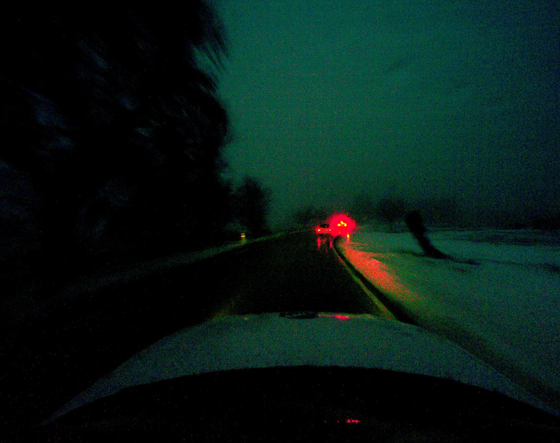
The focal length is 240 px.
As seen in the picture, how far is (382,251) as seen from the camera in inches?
454

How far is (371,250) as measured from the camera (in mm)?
10874

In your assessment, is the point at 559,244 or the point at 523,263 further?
the point at 559,244

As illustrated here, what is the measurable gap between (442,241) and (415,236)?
788cm

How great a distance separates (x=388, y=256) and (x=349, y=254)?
196cm

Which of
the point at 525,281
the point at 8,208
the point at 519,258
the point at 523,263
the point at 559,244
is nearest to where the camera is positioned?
the point at 525,281

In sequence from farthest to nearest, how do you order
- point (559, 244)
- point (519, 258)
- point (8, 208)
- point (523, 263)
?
point (559, 244), point (8, 208), point (519, 258), point (523, 263)

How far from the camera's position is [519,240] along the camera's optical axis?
14105 millimetres

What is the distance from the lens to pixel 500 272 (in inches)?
254

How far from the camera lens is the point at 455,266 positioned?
7.42 meters

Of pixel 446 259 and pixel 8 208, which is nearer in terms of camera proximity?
pixel 446 259

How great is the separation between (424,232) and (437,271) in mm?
3455

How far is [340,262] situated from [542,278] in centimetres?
546

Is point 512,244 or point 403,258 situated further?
point 512,244

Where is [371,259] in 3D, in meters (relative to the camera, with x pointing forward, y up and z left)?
(8.04, -1.28, -3.17)

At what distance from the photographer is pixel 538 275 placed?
606 centimetres

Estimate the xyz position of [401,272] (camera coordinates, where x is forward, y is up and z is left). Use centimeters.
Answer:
(627, -136, -331)

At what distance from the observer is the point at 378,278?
6.25m

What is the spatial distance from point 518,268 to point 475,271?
1610mm

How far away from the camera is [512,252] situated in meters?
9.95

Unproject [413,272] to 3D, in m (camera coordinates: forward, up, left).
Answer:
(6.31, -1.39, -3.67)

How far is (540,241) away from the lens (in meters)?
13.5

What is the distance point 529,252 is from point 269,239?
54.1 ft
